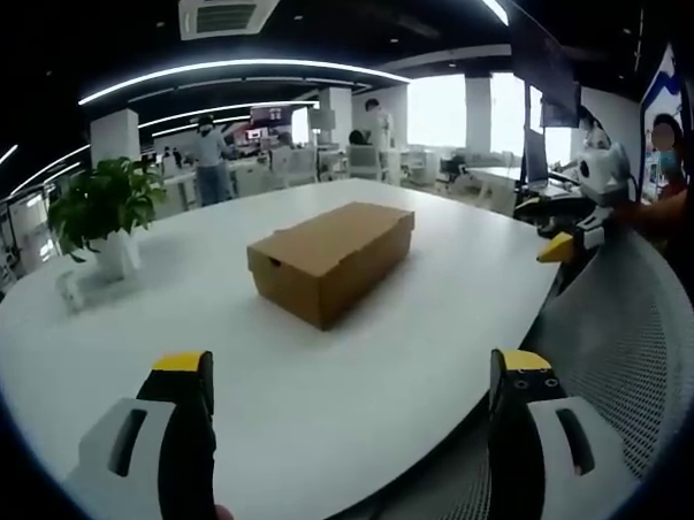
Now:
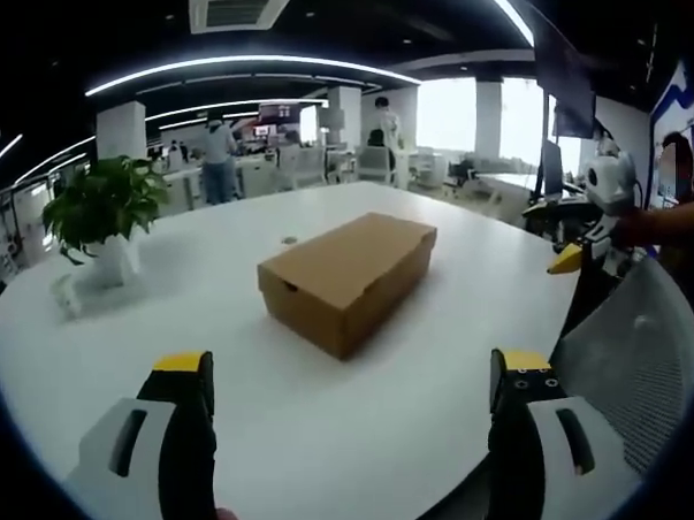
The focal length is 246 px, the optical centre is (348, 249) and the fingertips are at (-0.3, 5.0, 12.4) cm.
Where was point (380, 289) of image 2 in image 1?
[357, 263]
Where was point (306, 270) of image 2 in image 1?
[289, 248]
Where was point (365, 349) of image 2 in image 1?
[346, 320]
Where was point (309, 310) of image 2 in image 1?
[291, 283]
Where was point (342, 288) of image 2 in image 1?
[320, 262]
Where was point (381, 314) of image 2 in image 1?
[361, 290]
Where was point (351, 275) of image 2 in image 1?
[329, 251]
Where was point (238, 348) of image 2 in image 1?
[231, 325]
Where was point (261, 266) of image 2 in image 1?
[250, 247]
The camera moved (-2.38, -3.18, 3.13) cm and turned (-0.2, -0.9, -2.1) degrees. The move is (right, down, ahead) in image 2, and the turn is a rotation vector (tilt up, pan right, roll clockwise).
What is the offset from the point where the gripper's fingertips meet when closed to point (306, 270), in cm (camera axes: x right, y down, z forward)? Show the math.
In image 1: (289, 248)
Lens distortion: small
Corrected for the turn = (289, 248) rotated by (0.2, 0.9, 2.1) degrees = (293, 245)
Disparity in y = 245 - 270 = -25 px
Pixels from centre = 245 - 249 = -4 px
Depth = (focal length * move down - pixels from centre * move ahead) / disparity = (246 * (-3.18) - (-4) * 3.13) / (-25) = (-782.28 - (-12.52)) / (-25) = -769.76 / (-25) = 30.8 cm
Right of the camera ~ -5.3 cm
Down from the camera ~ 2.8 cm
Offset = (right, down, depth) - fingertips = (-5.3, 2.8, 30.8) - (-0.3, 5.0, 12.4) = (-5.0, -2.2, 18.4) cm
Is that point where the fingertips would close? no
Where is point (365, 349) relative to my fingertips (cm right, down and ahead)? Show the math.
In image 1: (346, 320)
Lens distortion: too large to triangulate
Depth by eye ~ 30.6 cm
Right of the camera ~ 2.2 cm
Down from the camera ~ 13.3 cm
Offset = (right, down, depth) - fingertips = (2.2, 13.3, 30.6) - (-0.3, 5.0, 12.4) = (2.5, 8.3, 18.2) cm
Is that point where the fingertips would close? no
